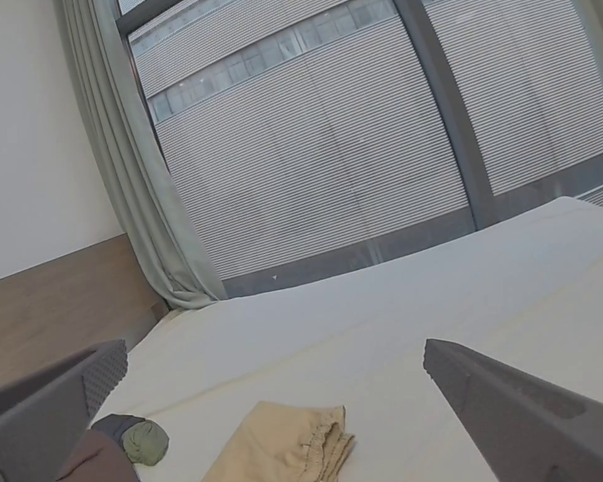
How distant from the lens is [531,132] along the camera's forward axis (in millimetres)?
1157

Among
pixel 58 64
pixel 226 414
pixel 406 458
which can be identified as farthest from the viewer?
pixel 58 64

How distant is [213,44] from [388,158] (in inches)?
40.22

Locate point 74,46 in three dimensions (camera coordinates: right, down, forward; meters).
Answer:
(-1.206, -0.994, 1.240)

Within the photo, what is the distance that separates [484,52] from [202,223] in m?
1.55

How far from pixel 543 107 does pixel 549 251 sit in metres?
0.70

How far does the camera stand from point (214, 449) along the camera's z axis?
24.75 inches

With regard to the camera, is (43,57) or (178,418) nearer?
(178,418)

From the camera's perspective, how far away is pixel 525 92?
1.12m

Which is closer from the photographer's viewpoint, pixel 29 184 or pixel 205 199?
pixel 29 184

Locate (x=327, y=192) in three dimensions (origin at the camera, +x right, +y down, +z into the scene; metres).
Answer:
(0.121, -0.219, 1.475)

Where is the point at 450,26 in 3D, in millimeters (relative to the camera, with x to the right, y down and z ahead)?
(656, -871, 1105)

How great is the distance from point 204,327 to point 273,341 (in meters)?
0.41

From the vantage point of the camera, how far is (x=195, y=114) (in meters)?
1.47

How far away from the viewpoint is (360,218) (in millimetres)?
1483

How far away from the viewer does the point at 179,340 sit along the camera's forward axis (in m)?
1.23

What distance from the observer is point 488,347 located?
645 mm

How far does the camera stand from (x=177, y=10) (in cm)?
132.3

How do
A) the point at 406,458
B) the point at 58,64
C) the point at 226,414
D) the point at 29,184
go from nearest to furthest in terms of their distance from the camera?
the point at 406,458 < the point at 226,414 < the point at 29,184 < the point at 58,64

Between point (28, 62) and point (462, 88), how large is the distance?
2.03 metres

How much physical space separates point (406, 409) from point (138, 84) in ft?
5.90

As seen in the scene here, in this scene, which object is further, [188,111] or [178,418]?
[188,111]

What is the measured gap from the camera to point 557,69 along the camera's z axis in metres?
1.06
